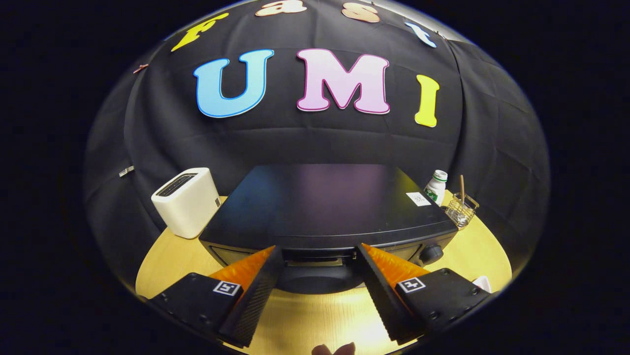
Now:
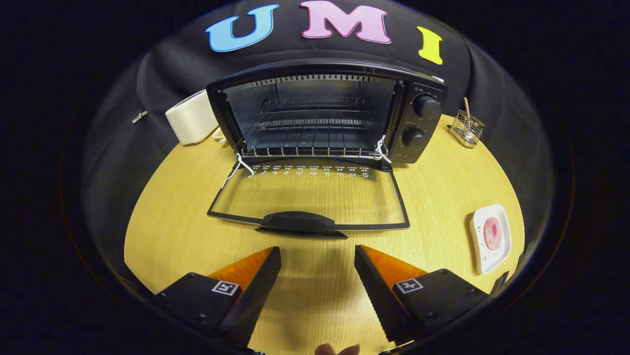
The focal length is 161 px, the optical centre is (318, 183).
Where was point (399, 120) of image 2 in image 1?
hidden
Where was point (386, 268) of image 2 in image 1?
on the gripper
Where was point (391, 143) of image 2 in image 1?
hidden
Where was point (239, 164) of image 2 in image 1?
hidden
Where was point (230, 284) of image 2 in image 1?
on the gripper
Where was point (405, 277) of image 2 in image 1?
on the gripper
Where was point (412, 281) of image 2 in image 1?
on the gripper
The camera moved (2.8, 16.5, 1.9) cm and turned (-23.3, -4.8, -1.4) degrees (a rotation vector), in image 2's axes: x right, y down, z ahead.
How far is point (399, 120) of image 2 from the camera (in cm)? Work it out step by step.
Same point in image 1: hidden, so can't triangulate
Depth by eye ≈ 19.1 cm
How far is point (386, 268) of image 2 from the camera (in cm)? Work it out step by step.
Same point in image 1: it moves with the camera, so can't triangulate
Depth by eye ≈ 9.5 cm
